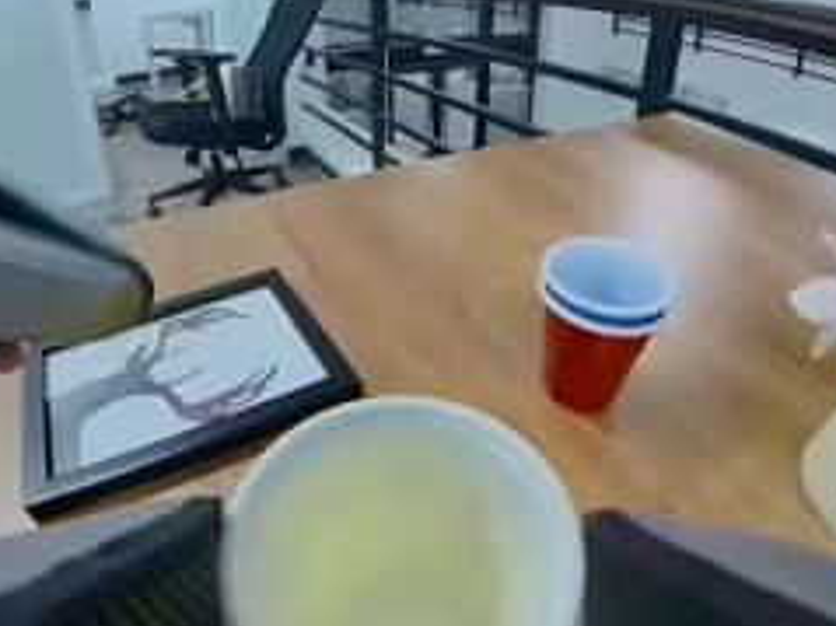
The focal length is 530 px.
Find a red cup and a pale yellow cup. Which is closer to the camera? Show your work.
Red cup: pixel (596, 323), depth ≈ 26.8 cm
Pale yellow cup: pixel (404, 575), depth ≈ 9.8 cm
Compare the depths: 9.8 < 26.8
Closer: pale yellow cup
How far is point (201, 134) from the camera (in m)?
2.09
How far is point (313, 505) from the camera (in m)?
0.10
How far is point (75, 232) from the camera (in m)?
0.17
